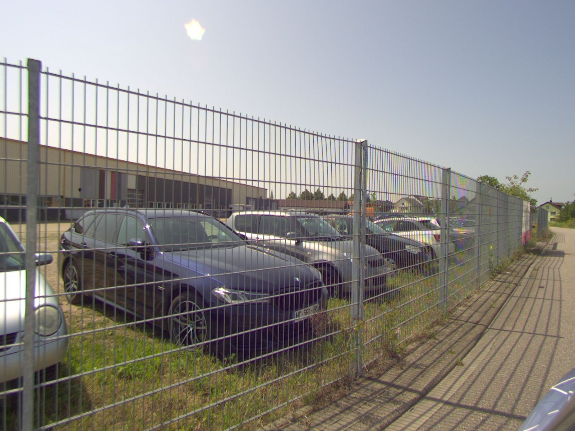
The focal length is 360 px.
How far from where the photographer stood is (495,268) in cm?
858

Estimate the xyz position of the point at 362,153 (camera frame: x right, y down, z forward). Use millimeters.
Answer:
(678, -545, 3259)

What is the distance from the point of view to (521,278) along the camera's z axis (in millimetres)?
8449

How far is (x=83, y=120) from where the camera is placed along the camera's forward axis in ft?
5.56

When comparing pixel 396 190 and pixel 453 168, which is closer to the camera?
pixel 396 190

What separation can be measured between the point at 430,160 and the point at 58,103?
13.3 ft

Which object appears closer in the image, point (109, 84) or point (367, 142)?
point (109, 84)

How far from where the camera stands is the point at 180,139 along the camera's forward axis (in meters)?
2.03

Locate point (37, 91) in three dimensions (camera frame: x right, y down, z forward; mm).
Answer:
(-1118, -536, 1555)

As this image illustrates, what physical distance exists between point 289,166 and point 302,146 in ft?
0.75

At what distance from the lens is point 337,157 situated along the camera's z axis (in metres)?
3.04

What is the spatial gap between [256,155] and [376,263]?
461 cm

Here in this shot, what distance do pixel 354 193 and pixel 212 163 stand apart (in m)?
1.46

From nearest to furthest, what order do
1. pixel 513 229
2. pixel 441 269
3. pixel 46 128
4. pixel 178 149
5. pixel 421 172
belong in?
pixel 46 128 < pixel 178 149 < pixel 421 172 < pixel 441 269 < pixel 513 229

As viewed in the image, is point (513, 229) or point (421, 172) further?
point (513, 229)

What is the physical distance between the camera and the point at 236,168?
2.35 m

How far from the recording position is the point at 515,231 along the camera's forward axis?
1198cm

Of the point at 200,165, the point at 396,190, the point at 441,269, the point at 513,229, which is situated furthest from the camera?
the point at 513,229

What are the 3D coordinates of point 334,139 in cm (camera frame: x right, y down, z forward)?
(39, -61, 300)

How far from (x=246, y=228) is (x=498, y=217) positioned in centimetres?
860

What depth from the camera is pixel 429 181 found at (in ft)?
15.0

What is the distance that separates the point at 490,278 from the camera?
26.0 ft

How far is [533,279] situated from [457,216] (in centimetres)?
443
